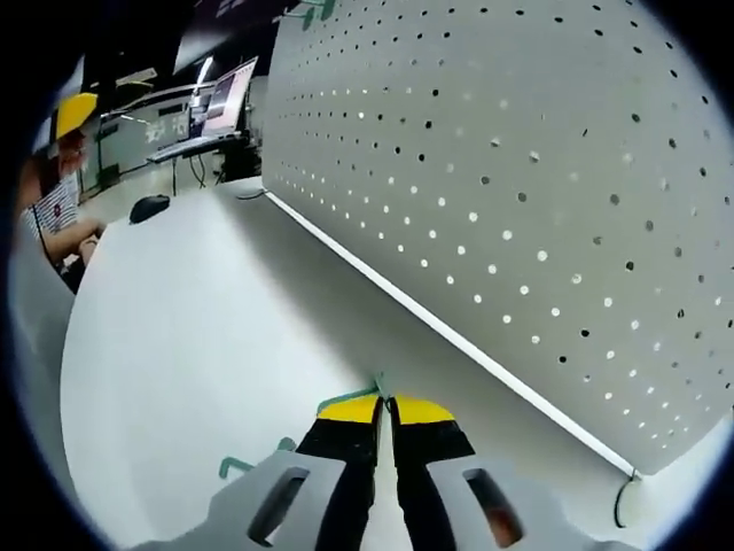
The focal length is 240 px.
> What's the camera depth reading for the white counter near 195,367? Reply in plain English.
Around 128 mm.
> Depth-wise, which is further back, point 377,268 or point 235,448? Reply in plain English.
Point 377,268 is the more distant one.
> Estimate how far from the lens point 313,250 is. Reply in plain English.
Point 313,250 sits about 273 mm away.
> Compared to point 459,439, how much farther from the lens is point 380,266? Reply in plain English.
About 167 mm further away.
> i need the depth for point 436,362
Reply in plain English.
Looks like 175 mm.
> need distance point 459,439 to the white counter near 195,367
Reply in plain English.
Around 171 mm.
> Depth reading at point 218,303? Reply in plain English.
182 mm from the camera.
